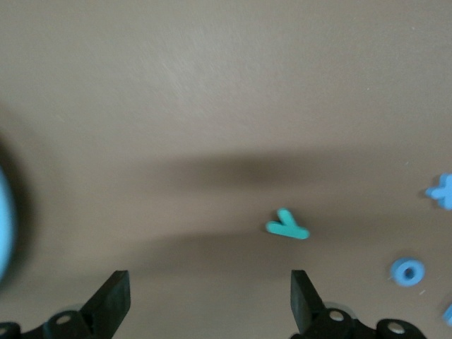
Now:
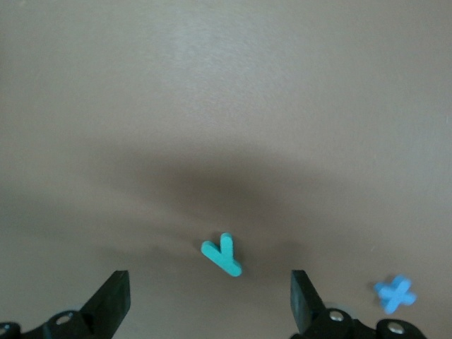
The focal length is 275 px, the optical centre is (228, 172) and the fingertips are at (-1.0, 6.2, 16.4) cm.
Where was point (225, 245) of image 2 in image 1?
[285, 218]
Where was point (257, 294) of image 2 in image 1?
[331, 246]
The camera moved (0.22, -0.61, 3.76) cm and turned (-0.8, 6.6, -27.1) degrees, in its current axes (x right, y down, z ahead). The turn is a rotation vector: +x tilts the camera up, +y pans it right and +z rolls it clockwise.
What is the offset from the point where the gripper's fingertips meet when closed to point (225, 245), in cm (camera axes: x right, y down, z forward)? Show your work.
Match in image 1: (285, 218)
Lens distortion: small
Without the rotation = (285, 218) rotated by (0.8, -6.6, 27.1) degrees = (228, 227)
Shift in y = 227 - 245 = -18 px
Pixels from centre = 227 - 172 = 55 px
Depth = (focal length * move down - pixels from centre * move ahead) / shift = (275 * (-0.61) - 55 * 3.76) / (-18) = (-167.75 - 206.8) / (-18) = -374.55 / (-18) = 20.8 cm
Right of the camera = (x - centre x) * depth / focal length = (225 - 228) * 20.8 / 275 = -0.2 cm
Down from the camera = (y - centre y) * depth / focal length = (245 - 172) * 20.8 / 275 = 5.5 cm
Offset = (right, down, depth) - fingertips = (-0.2, 5.5, 20.8) - (-1.0, 6.2, 16.4) = (0.8, -0.7, 4.4) cm
Between the fingers? no
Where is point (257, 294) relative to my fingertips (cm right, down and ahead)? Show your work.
Match in image 1: (331, 246)
Lens distortion: small
Without the rotation = (331, 246) rotated by (0.8, -6.6, 27.1) degrees = (255, 270)
Shift in y = 270 - 294 = -24 px
Pixels from centre = 270 - 172 = 98 px
Depth = (focal length * move down - pixels from centre * move ahead) / shift = (275 * (-0.61) - 98 * 3.76) / (-24) = (-167.75 - 368.48) / (-24) = -536.23 / (-24) = 22.3 cm
Right of the camera = (x - centre x) * depth / focal length = (257 - 228) * 22.3 / 275 = 2.4 cm
Down from the camera = (y - centre y) * depth / focal length = (294 - 172) * 22.3 / 275 = 9.9 cm
Offset = (right, down, depth) - fingertips = (2.4, 9.9, 22.3) - (-1.0, 6.2, 16.4) = (3.4, 3.7, 5.9) cm
Between the fingers? no
